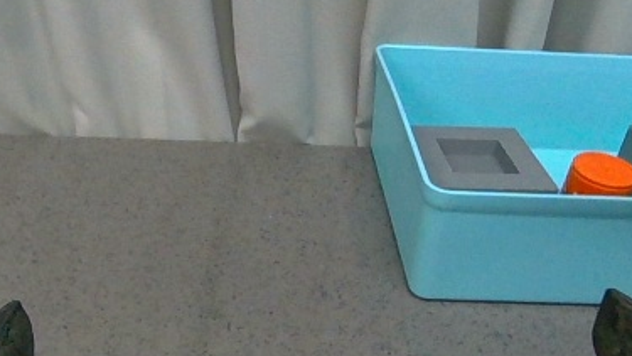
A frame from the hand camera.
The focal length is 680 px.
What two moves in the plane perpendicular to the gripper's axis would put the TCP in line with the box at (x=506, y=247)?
0.169 meters to the right, 0.190 meters down

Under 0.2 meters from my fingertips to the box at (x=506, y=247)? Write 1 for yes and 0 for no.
0

